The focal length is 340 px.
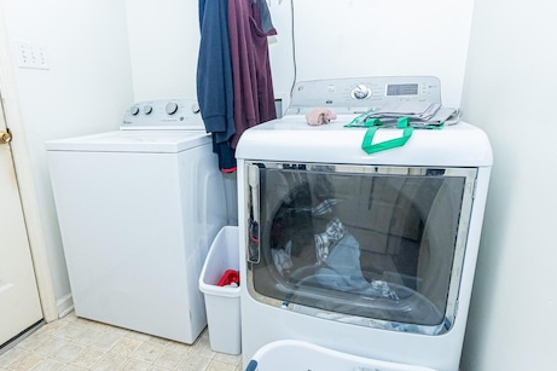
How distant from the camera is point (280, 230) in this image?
115cm

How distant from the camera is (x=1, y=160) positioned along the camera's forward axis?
1.32 meters

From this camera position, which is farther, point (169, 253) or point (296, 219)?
point (169, 253)

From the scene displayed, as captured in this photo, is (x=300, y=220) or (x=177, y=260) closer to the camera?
(x=300, y=220)

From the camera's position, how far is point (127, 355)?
54.6 inches

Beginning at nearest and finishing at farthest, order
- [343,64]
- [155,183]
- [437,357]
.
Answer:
[437,357]
[155,183]
[343,64]

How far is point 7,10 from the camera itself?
4.20 feet

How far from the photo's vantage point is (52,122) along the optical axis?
59.0 inches

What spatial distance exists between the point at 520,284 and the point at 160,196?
3.69 feet

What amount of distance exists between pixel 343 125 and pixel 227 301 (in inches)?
31.5

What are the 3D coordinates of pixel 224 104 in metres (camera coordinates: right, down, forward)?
(-0.22, -0.33, 1.37)

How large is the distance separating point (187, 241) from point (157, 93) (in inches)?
43.3

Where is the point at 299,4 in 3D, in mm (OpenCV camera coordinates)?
(91, -898, 1731)

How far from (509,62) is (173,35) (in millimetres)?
1578

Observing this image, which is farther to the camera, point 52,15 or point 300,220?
point 52,15

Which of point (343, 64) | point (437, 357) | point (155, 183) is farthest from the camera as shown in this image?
point (343, 64)

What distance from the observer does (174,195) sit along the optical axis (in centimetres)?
127

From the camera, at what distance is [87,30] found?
5.52ft

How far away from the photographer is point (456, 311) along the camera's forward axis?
1.05 metres

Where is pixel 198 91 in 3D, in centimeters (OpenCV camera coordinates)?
(-33, -38, 137)

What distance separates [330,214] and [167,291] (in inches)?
30.9

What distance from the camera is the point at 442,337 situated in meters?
1.06

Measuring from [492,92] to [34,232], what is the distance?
1.91m
